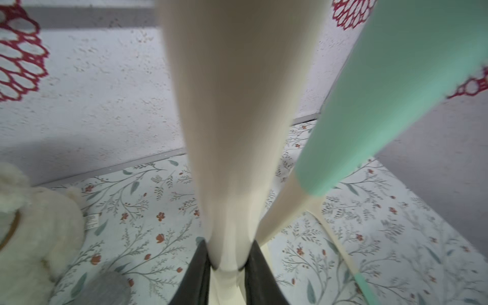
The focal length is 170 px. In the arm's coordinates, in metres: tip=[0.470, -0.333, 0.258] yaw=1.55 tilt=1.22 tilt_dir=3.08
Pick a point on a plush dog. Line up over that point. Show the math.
Plush dog: pixel (41, 217)
Going straight down, the gripper lands at: (217, 294)
Offset right in the image ~ -0.251 m
Offset up in the image ~ 0.070 m
Image right, in the arm's axes = (cos(yaw), sin(yaw)) = (cos(1.55), sin(1.55)) = (0.021, 1.000)
Image up, in the arm's axes = (-sin(yaw), cos(yaw)) = (-1.000, 0.021)
Move = offset right * image right + offset up * image up = -0.251 * (0.021, 1.000) + 0.070 * (-1.000, 0.021) = (-0.075, -0.250) m
New position = tip + move = (0.470, -0.333) + (-0.075, -0.250) = (0.395, -0.583) m
Length of the move = sqrt((-0.075)**2 + (-0.250)**2) = 0.261 m
Lined up before moving (within 0.02 m)? 0.261 >= 0.02, so no
